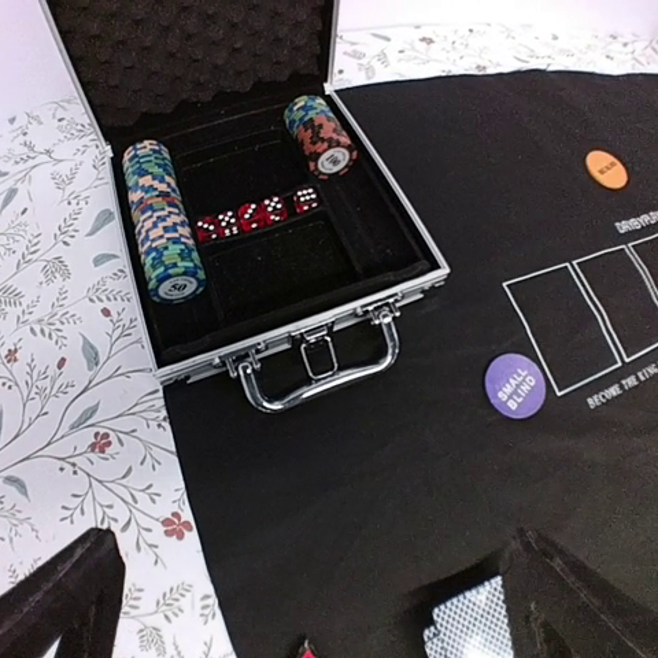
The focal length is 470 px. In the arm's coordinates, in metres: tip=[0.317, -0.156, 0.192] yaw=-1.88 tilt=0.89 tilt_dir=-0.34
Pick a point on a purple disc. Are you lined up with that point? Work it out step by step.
Purple disc: pixel (514, 377)
Where the gripper would land if lowered vertically: (303, 540)
Offset right in the picture ~ 0.146 m
Offset up in the picture ~ 0.102 m
Picture right, in the arm's axes = (cos(yaw), sin(yaw)) = (cos(-1.88), sin(-1.88)) = (-0.304, -0.953)
Picture up, in the arm's axes = (-sin(yaw), cos(yaw)) = (0.953, -0.304)
Move = offset right * picture right + offset up * picture up = 0.146 * (-0.304, -0.953) + 0.102 * (0.953, -0.304) = (0.053, -0.170) m
Target = tip + move = (0.317, -0.156) + (0.053, -0.170) = (0.370, -0.326) m
Distance to move = sqrt(0.053**2 + (-0.170)**2) = 0.178 m
Lined up (within 0.02 m)? 0.178 >= 0.02, so no
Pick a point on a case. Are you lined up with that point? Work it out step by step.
Case: pixel (198, 76)
Where the gripper would land if lowered vertically: (303, 540)
Offset right in the picture ~ -0.089 m
Offset up in the picture ~ 0.328 m
Picture right, in the arm's axes = (cos(yaw), sin(yaw)) = (cos(-1.88), sin(-1.88)) = (-0.304, -0.953)
Picture up, in the arm's axes = (-sin(yaw), cos(yaw)) = (0.953, -0.304)
Move = offset right * picture right + offset up * picture up = -0.089 * (-0.304, -0.953) + 0.328 * (0.953, -0.304) = (0.340, -0.015) m
Target = tip + move = (0.317, -0.156) + (0.340, -0.015) = (0.657, -0.171) m
Distance to move = sqrt(0.340**2 + (-0.015)**2) = 0.340 m
Lined up (within 0.02 m)? 0.340 >= 0.02, so no
